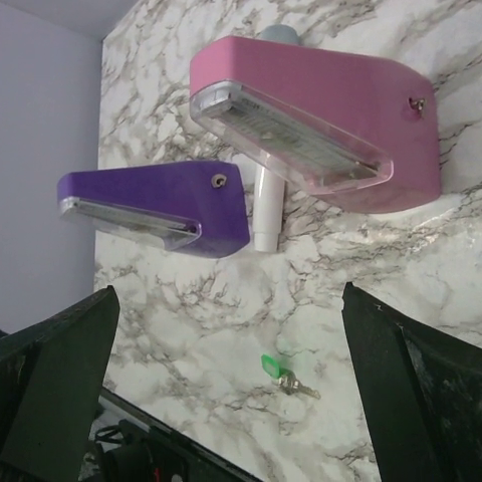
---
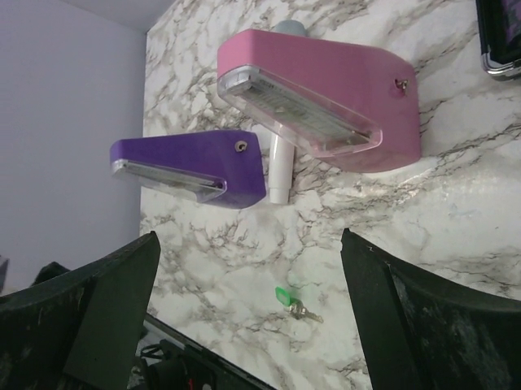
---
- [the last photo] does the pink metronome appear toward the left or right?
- right
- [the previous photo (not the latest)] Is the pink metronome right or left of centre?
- right
